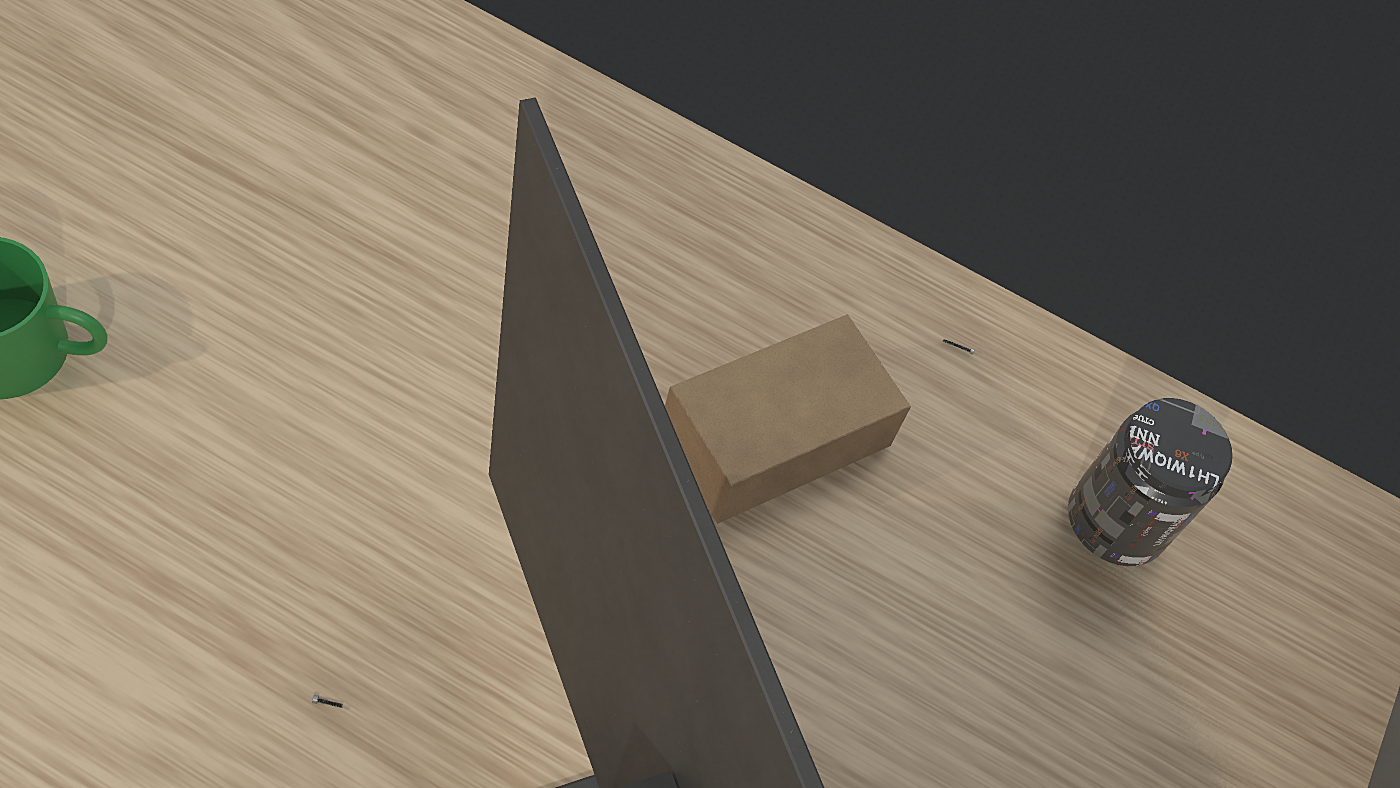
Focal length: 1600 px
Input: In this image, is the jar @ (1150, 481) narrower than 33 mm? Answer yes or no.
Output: No
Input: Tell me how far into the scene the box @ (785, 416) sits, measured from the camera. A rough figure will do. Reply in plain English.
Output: The camera depth at the box @ (785, 416) is 1159 mm.
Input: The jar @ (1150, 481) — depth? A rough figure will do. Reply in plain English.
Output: The camera is separated from the jar @ (1150, 481) by 1112 mm.
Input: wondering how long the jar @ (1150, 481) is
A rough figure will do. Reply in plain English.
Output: A ruler laid along the jar @ (1150, 481) would read about 138 mm.
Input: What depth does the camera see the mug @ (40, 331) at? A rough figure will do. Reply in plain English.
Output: The image puts the mug @ (40, 331) at a depth of 1108 mm.
